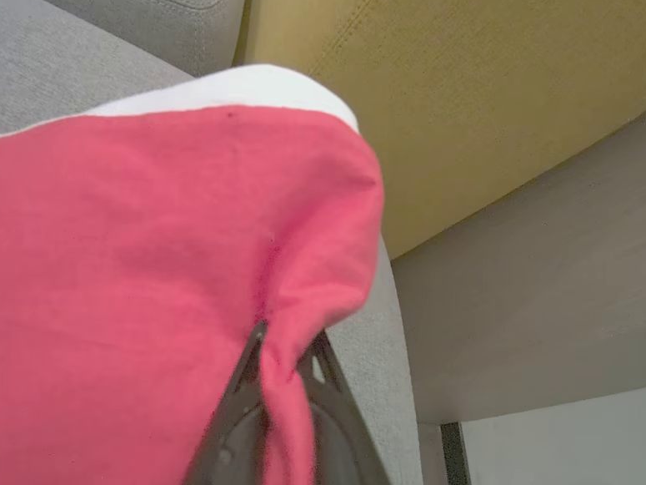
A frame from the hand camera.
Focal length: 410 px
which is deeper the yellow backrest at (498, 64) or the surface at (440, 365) The surface at (440, 365)
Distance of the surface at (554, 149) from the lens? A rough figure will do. 44 cm
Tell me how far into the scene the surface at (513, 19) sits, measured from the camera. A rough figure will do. 33 cm
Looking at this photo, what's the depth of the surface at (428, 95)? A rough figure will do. 38 cm
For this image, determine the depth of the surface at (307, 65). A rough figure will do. 39 cm
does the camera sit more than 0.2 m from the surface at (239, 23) Yes
